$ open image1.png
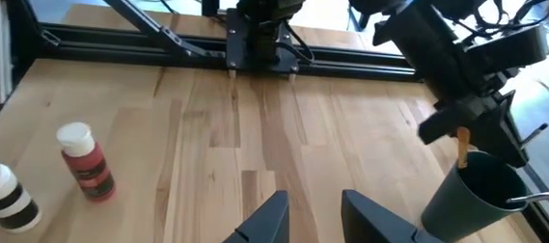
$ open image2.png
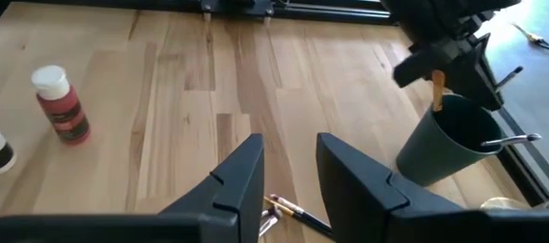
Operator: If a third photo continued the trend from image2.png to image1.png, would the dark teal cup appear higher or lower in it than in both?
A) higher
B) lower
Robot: B) lower
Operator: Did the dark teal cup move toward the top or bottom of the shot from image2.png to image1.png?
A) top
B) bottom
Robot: B) bottom
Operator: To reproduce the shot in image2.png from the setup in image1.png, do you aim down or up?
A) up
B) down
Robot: B) down
